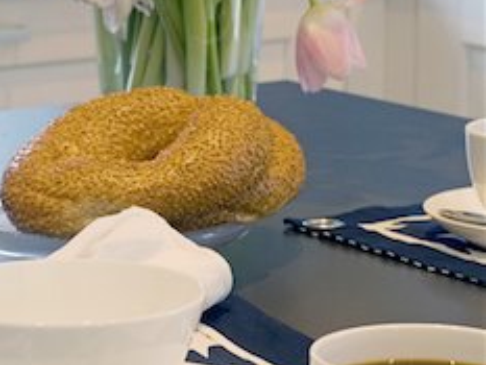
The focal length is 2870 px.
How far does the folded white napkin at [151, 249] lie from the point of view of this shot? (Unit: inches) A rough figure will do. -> 62 in from the camera.
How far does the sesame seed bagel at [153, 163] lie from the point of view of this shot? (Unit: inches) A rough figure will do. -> 66 in from the camera.
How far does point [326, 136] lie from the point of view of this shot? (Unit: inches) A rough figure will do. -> 82 in from the camera.
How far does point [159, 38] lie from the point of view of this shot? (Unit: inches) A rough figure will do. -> 73 in from the camera.
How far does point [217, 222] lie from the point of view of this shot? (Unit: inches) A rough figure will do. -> 66 in from the camera.
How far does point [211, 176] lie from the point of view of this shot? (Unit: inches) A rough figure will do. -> 65 in from the camera.
